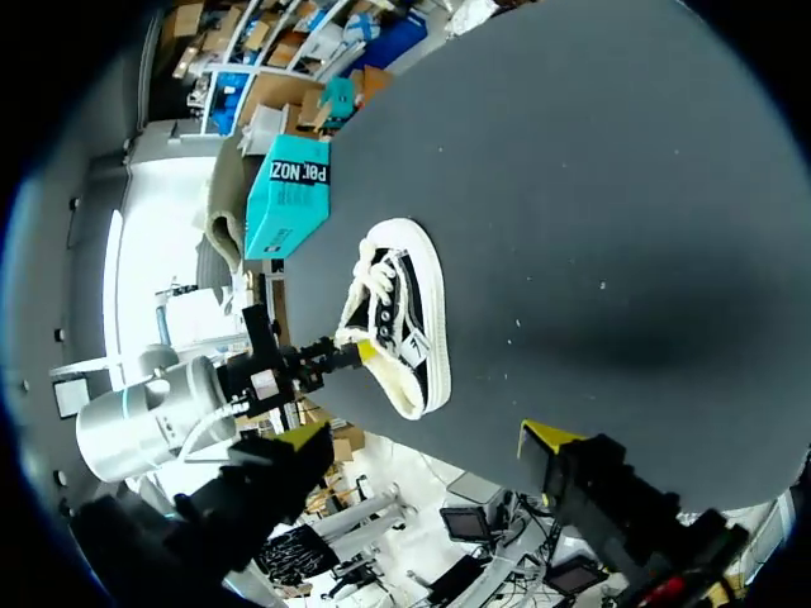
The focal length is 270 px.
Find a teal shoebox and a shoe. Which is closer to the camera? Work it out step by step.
Teal shoebox: at (288, 199), depth ≈ 46.2 cm
Shoe: at (395, 303), depth ≈ 30.3 cm
Comparison: 30.3 < 46.2
Closer: shoe
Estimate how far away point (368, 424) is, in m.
0.51
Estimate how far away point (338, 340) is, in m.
0.33
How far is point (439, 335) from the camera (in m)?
0.33
